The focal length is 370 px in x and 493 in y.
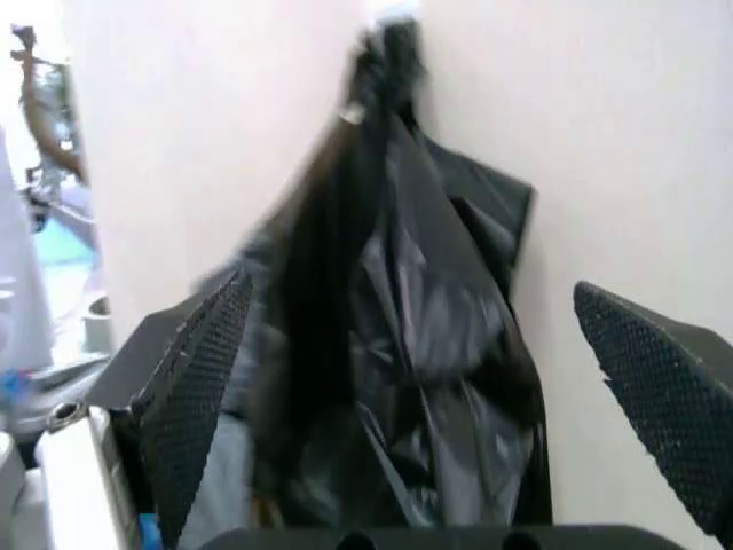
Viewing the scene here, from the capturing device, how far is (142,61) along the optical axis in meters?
0.501

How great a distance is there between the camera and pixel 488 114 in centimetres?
32.9

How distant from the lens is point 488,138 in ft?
1.093

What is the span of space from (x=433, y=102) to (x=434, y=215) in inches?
3.86

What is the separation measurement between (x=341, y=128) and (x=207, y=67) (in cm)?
22.9

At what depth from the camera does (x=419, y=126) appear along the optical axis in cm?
33.5

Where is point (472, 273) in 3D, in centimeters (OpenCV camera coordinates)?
(8.2, -0.3, 28.3)

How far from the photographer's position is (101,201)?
0.597 m

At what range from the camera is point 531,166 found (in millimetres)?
322

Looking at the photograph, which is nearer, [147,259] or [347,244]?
[347,244]

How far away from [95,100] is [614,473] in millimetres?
750

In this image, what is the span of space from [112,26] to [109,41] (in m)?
0.018

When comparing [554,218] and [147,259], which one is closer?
[554,218]

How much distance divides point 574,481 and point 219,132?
49.1 cm

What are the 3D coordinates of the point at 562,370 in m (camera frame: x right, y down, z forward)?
(0.183, 0.064, 0.341)

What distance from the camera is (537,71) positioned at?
30.7cm

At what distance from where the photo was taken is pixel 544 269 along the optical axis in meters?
0.332

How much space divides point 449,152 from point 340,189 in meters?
0.100

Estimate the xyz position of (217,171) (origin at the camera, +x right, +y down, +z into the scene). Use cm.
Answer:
(-19.1, -10.4, 48.1)

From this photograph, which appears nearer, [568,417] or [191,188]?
[568,417]

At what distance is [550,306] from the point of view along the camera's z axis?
33.5 cm
